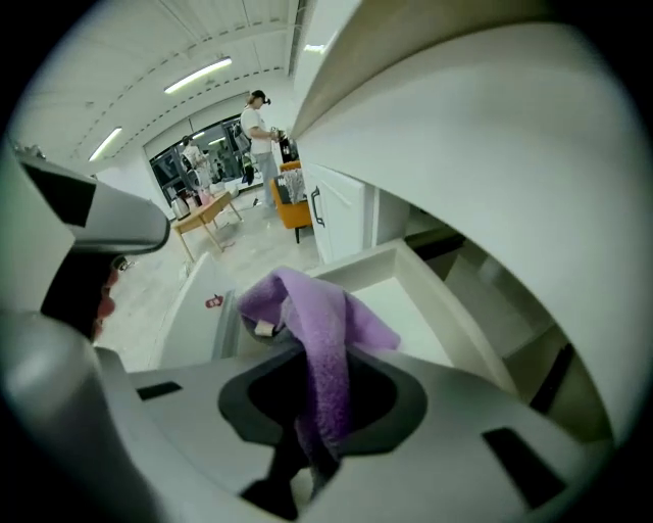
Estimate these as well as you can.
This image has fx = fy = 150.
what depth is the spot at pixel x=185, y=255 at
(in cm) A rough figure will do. 153 centimeters
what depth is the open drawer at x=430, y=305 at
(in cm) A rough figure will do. 14 centimeters
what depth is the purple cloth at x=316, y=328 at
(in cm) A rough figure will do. 9 centimeters
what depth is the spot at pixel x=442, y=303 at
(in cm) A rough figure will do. 12 centimeters
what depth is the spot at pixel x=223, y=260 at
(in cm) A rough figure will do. 126 centimeters
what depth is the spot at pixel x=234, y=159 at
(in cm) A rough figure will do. 317 centimeters
